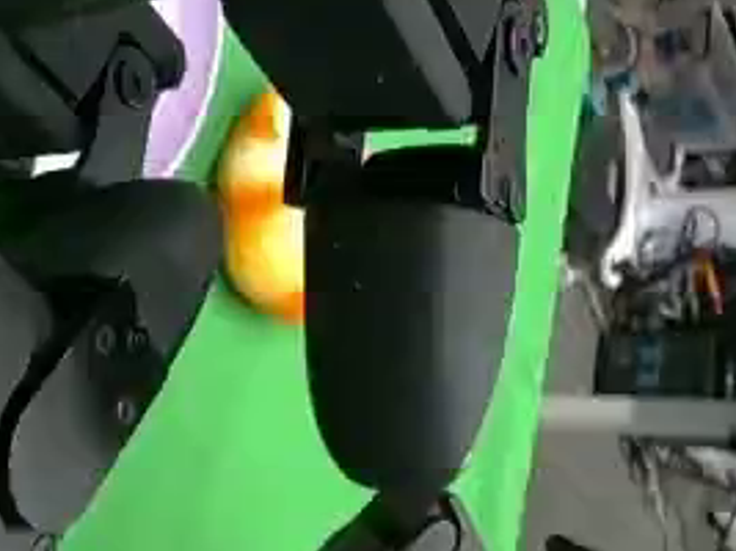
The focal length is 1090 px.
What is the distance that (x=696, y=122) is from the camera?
3022mm

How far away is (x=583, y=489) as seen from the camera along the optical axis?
244.9 centimetres

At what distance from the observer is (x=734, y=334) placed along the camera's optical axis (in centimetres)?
255.6

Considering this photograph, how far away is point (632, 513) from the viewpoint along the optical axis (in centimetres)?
269.4

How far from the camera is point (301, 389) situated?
51.3cm

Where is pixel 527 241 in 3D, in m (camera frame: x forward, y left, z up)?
(0.741, -0.109, 0.024)

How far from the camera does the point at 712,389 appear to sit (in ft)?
8.26

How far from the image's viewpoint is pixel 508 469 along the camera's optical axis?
700 mm

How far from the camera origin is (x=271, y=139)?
1.505 ft

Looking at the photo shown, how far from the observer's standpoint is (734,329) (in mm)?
2564
